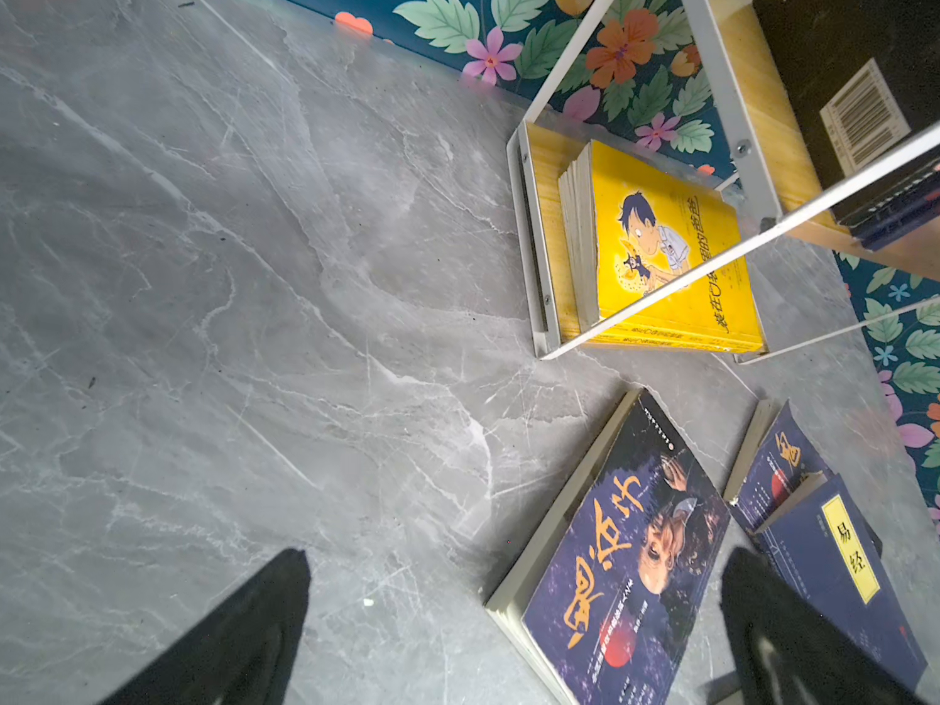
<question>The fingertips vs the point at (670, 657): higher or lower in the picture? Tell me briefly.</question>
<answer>The fingertips are higher in the picture.</answer>
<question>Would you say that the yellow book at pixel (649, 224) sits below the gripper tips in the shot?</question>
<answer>No.</answer>
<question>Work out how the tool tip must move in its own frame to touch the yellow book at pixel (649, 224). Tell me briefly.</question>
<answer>The fingertips need to go 4.7 inches right, 0.1 inches up and 12.1 inches forward.</answer>
